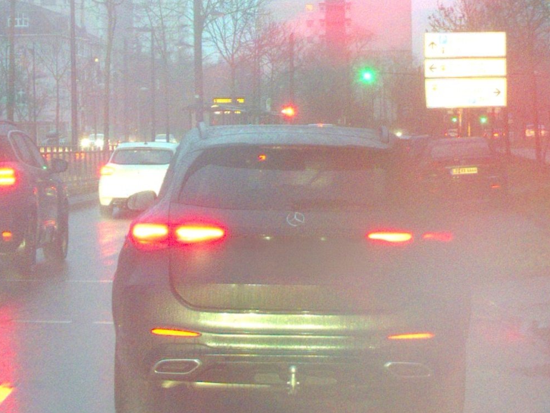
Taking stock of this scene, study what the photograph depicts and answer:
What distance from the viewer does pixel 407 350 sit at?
353 inches

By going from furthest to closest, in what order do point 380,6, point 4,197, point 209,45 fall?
point 380,6
point 4,197
point 209,45

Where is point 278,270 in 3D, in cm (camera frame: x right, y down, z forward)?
(2, 30, 902)

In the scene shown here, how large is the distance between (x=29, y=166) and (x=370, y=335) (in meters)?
10.8

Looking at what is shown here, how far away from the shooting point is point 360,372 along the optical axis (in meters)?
8.97

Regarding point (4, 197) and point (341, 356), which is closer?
point (341, 356)

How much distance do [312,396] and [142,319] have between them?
0.88 m

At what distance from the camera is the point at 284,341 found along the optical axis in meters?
9.01

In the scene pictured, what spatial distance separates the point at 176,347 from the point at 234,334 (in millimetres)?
278

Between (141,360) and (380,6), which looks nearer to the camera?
(141,360)

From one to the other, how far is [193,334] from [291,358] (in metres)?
0.48

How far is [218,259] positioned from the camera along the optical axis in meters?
9.05

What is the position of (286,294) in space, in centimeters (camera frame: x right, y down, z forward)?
(5, 42, 901)

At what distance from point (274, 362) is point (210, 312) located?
0.39m

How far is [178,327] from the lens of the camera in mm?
8984

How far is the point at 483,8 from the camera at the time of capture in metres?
63.4

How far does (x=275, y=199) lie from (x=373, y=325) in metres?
0.75

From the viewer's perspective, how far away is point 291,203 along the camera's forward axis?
899 centimetres

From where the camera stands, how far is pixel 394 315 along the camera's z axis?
354 inches

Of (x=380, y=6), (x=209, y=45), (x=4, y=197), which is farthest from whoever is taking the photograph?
(x=380, y=6)

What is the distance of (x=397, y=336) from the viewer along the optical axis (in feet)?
29.5

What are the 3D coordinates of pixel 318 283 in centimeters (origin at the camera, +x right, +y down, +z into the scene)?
(21, 36, 900)

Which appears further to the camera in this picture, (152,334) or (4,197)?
(4,197)
